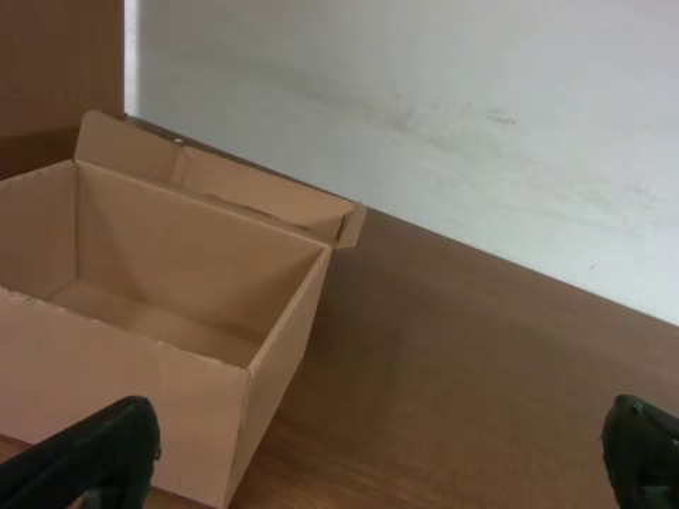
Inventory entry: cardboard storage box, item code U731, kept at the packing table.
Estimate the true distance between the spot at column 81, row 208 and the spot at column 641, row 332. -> About 590 millimetres
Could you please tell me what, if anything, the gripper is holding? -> Nothing
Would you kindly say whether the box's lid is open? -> Yes, it is open
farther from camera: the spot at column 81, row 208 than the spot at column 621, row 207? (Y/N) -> N
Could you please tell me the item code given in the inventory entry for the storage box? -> U731
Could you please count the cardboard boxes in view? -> There is one cardboard box.
